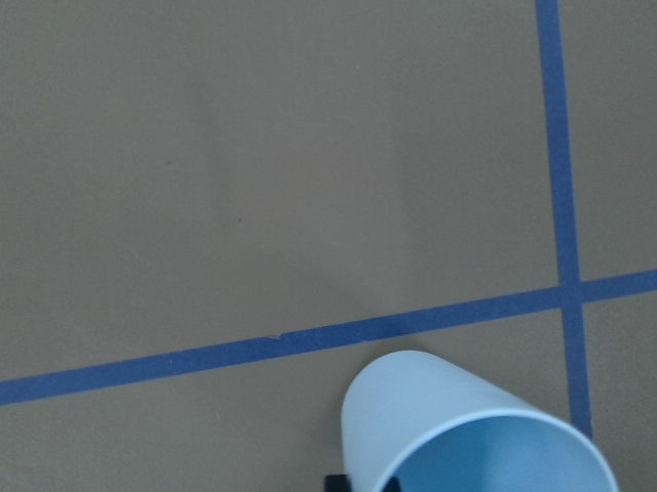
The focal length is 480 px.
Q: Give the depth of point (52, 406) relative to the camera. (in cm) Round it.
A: about 20 centimeters
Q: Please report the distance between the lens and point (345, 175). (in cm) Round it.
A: about 20 centimeters
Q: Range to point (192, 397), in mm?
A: about 201 millimeters
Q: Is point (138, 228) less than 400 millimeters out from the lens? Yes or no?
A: yes
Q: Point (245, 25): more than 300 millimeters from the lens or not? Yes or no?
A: no
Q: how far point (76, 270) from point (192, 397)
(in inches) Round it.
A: about 3 inches
